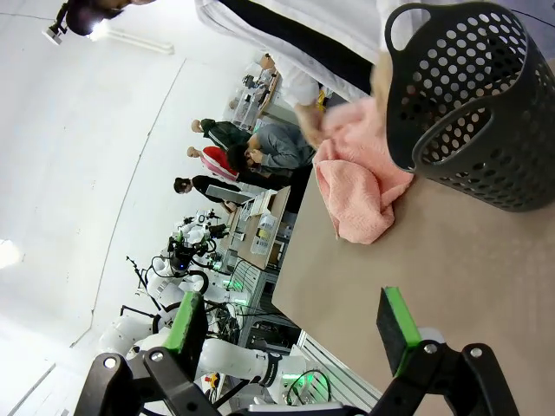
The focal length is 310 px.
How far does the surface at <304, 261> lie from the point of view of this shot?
Approximately 104.0 centimeters
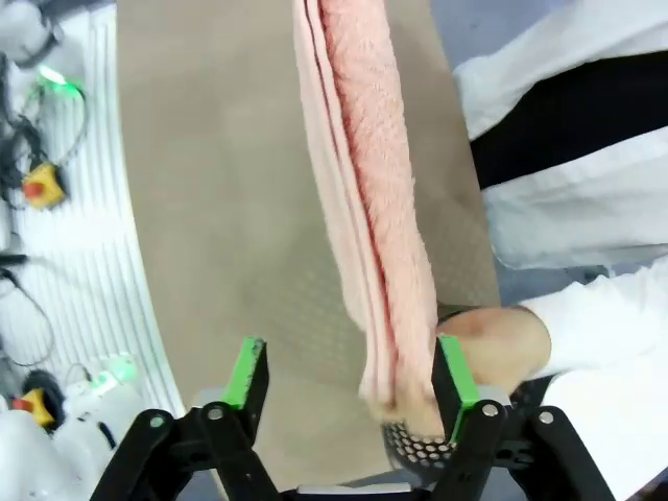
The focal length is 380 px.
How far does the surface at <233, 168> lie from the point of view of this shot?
Approximately 58.5 centimeters
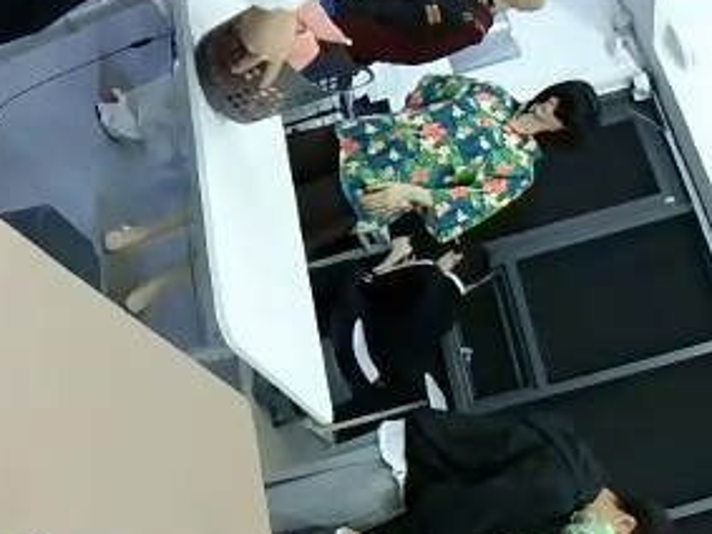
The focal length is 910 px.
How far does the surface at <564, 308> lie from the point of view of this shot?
Approximately 498.3 centimeters
